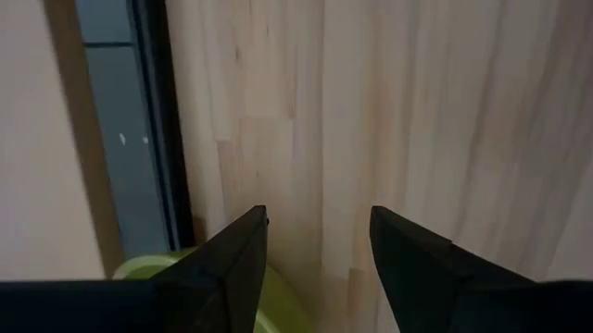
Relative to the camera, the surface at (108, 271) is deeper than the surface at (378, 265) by 22.2 cm.
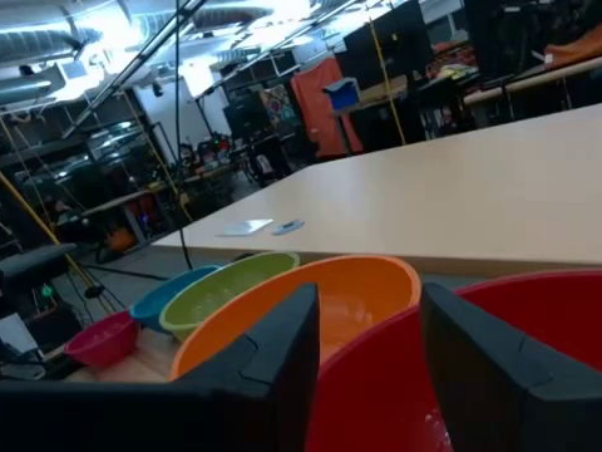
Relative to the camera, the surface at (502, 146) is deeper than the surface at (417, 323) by 58.9 cm.
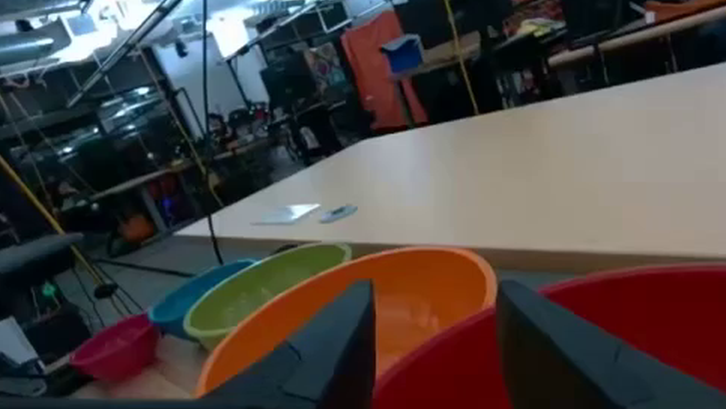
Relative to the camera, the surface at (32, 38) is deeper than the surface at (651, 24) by 214.7 cm.
